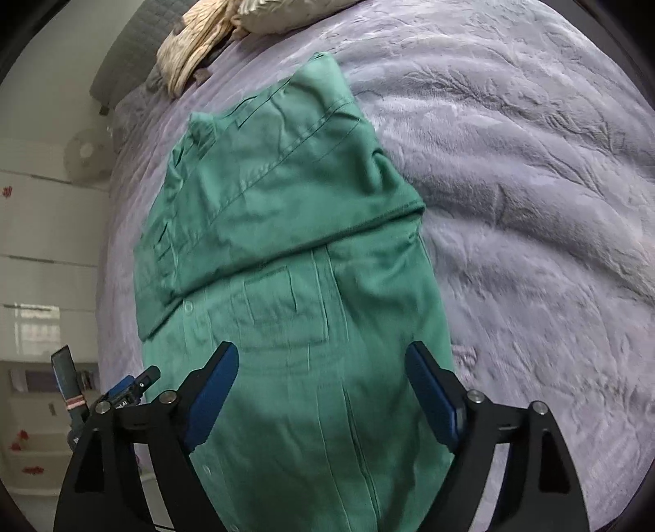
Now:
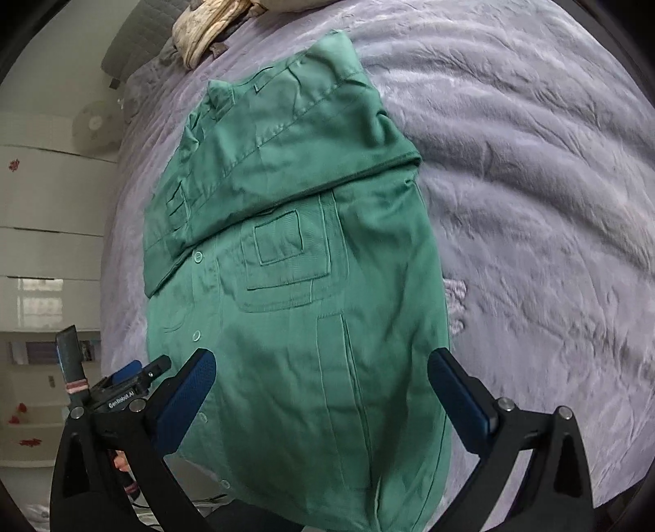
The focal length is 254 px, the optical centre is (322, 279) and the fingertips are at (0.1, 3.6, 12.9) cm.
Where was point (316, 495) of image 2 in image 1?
out of view
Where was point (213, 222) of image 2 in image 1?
[200, 275]
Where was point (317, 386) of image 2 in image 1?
[321, 455]
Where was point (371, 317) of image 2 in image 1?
[374, 389]
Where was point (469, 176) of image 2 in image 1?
[479, 225]
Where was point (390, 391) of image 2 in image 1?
[396, 460]
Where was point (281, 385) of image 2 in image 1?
[283, 451]
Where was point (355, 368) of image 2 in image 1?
[360, 439]
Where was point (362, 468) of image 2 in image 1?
[370, 525]
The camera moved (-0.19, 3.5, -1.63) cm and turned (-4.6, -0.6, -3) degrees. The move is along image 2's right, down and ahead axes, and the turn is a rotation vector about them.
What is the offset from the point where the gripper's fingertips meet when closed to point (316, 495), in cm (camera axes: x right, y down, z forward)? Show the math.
In image 1: out of view, so can't triangulate
Estimated depth ≈ 15.3 cm
Right of the camera ≈ -0.5 cm
Down from the camera ≈ 18.0 cm
From the fingertips = (right, down, depth) - fingertips = (-0.5, 18.0, 15.3) - (0.1, 3.6, 12.9) = (-0.6, 14.4, 2.4) cm
Would the fingertips close on that exact spot? no
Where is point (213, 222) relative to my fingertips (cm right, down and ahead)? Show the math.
In image 1: (200, 275)
Lens distortion: too large to triangulate
Estimated depth ≈ 28.8 cm
Right of the camera ≈ -13.5 cm
Down from the camera ≈ -7.1 cm
From the fingertips = (right, down, depth) - fingertips = (-13.5, -7.1, 28.8) - (0.1, 3.6, 12.9) = (-13.6, -10.7, 15.9) cm
Would the fingertips close on that exact spot? no
